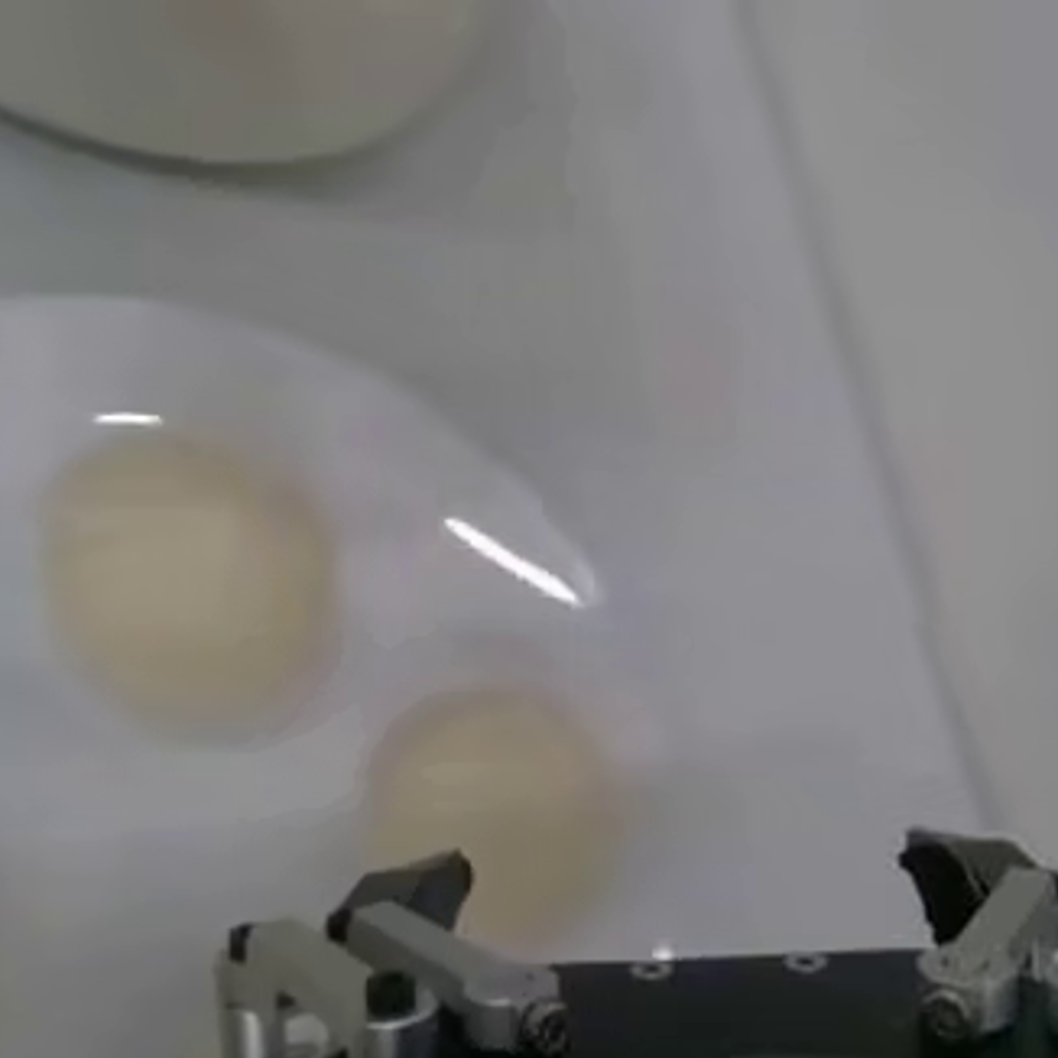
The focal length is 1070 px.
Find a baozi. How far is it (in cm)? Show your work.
Location: (193, 579)
Edge pixels: (47, 500), (320, 664)
Span in the image = √((320 - 47)² + (664 - 500)²) = 318 px
Actual span ≈ 9.0 cm
Distance = focal length × actual span / span in the image = 1070 × 9.0 / 318 = 30.3 cm
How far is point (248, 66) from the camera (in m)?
0.385
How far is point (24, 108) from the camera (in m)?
0.328
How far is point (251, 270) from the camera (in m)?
0.374
